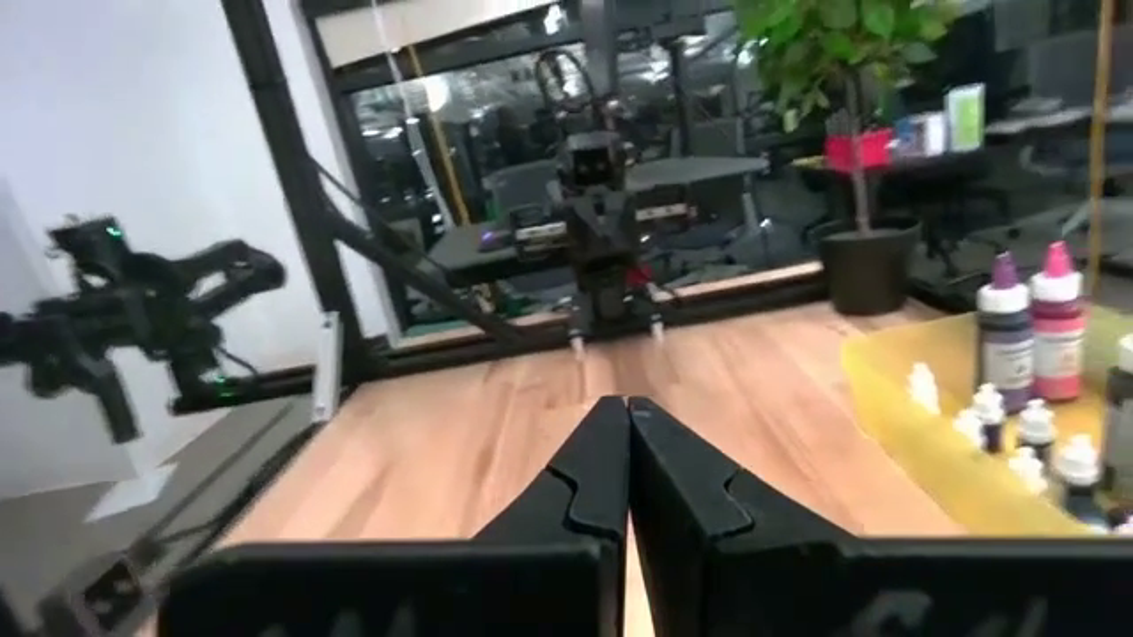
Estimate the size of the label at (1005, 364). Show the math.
Actual size: about 3.6 cm
Edges: (983, 364), (1032, 364)
Apparent size = 1032 - 983 = 49 px
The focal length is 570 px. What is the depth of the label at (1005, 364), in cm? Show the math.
Depth = focal length * actual size / apparent size = 570 * 3.6 / 49 = 41.9 cm
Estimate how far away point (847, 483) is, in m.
0.400
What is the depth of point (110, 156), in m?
2.081
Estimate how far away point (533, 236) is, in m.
0.586
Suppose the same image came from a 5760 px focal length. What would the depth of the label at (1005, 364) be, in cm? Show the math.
Depth = focal length * actual size / apparent size = 5760 * 3.6 / 49 = 423.2 cm
